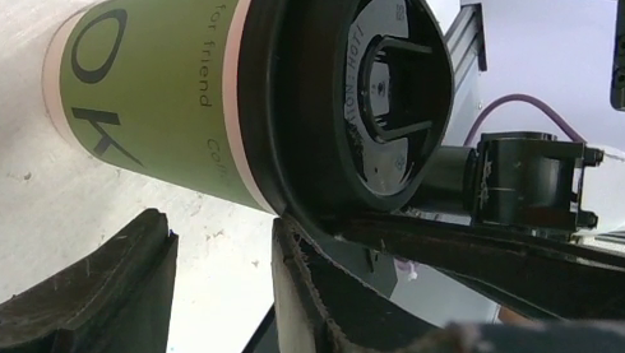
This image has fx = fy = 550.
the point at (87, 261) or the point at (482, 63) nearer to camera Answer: The point at (87, 261).
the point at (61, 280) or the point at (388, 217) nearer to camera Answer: The point at (61, 280).
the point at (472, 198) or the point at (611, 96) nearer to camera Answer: The point at (611, 96).
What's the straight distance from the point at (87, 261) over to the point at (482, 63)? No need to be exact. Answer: 734 mm.
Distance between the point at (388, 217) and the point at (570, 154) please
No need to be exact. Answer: 333 mm.
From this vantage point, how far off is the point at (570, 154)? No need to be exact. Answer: 433 mm.
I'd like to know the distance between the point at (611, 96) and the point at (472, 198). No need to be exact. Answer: 304 mm.
